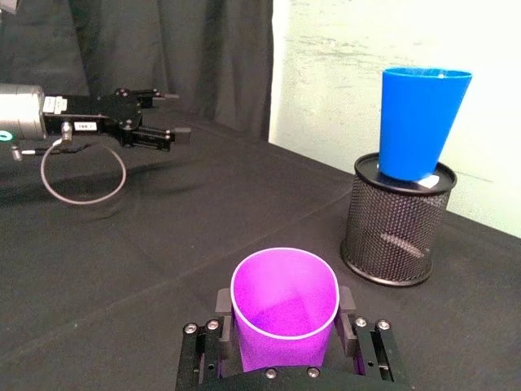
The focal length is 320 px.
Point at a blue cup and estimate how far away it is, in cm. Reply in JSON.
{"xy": [422, 98], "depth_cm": 22.5}
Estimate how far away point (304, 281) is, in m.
0.170
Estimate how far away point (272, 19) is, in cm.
91.1
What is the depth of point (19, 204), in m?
0.399
